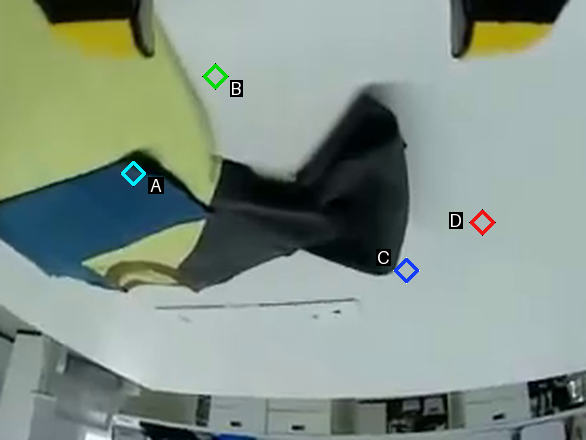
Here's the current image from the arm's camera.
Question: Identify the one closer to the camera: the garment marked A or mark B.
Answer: Mark B.

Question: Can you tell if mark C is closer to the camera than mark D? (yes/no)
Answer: No.

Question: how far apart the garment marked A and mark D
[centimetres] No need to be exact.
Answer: 32 cm.

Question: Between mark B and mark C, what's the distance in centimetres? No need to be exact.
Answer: 30 cm.

